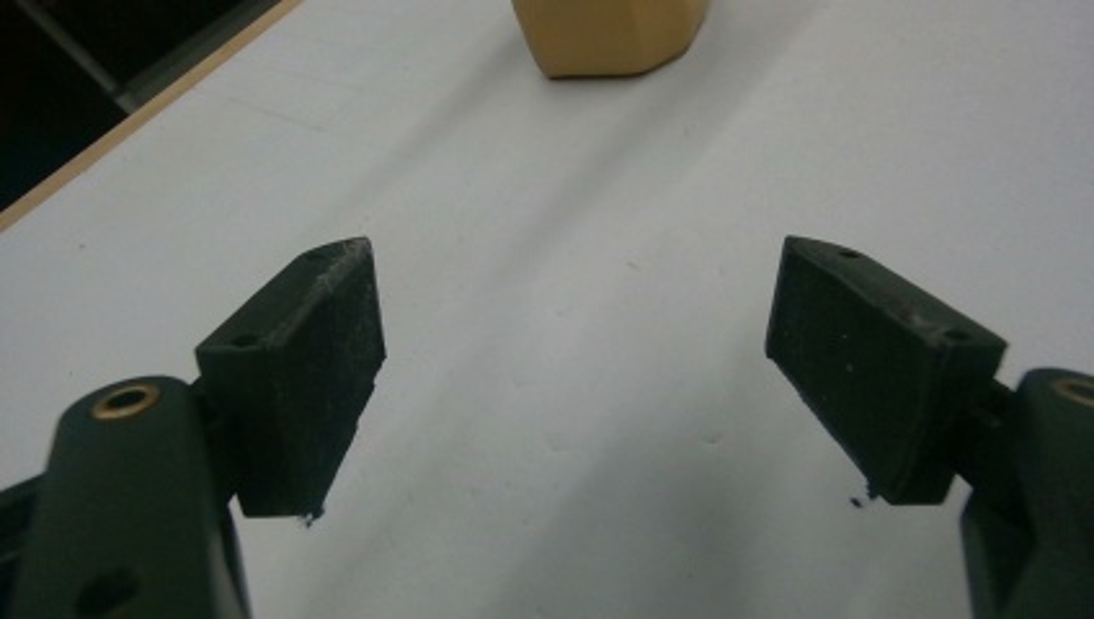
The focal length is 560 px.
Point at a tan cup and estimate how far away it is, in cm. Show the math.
Pixel: (594, 37)
Opposite edges: (527, 38), (692, 38)
Size in the image = 692 - 527 = 165 px
Actual size ≈ 6.1 cm
Distance from the camera = focal length * actual size / size in the image = 560 * 6.1 / 165 = 20.7 cm
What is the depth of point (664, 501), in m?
0.121
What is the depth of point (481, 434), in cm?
14.5
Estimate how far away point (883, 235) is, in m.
0.143
